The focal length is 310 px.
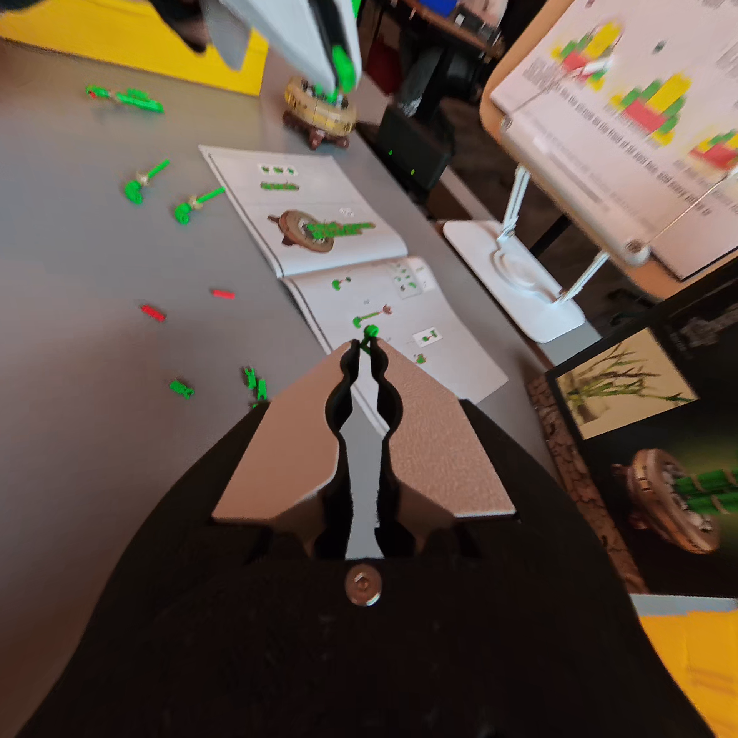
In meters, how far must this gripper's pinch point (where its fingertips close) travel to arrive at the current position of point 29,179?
0.308

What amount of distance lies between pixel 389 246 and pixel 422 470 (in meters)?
0.341

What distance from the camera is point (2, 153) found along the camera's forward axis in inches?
9.59

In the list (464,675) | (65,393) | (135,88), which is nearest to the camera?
(464,675)

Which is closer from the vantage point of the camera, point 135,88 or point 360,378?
point 360,378

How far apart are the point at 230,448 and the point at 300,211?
335mm

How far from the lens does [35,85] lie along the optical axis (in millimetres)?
294

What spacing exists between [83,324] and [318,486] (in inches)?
8.92

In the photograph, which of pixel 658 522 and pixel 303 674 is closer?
pixel 303 674

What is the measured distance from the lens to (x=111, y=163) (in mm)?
281

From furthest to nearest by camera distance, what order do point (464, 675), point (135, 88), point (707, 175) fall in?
point (135, 88) > point (707, 175) > point (464, 675)

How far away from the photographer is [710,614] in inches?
7.60

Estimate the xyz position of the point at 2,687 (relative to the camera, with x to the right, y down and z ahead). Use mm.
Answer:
(-145, 126, 122)

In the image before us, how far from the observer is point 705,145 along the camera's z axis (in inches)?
10.19

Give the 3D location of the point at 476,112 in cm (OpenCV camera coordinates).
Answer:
(129.2, -309.8, 373.8)

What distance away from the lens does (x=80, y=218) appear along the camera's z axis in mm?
241

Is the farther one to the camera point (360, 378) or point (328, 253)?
point (328, 253)

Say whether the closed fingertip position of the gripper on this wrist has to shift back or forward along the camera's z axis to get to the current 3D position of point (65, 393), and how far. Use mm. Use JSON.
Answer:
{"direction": "forward", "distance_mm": 27}

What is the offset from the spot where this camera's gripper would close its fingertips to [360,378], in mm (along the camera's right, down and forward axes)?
(-6, 22, 112)

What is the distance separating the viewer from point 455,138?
2.952m

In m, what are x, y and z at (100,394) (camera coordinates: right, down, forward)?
(-0.162, 0.015, 0.186)

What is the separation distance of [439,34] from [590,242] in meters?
2.208

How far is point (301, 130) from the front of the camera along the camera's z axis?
44.7 cm

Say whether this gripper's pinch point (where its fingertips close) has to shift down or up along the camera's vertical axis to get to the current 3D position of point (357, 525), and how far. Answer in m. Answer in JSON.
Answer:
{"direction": "down", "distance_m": 0.116}

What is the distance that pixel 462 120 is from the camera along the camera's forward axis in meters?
3.378

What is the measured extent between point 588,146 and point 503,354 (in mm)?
217

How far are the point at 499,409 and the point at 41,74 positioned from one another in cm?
56.2
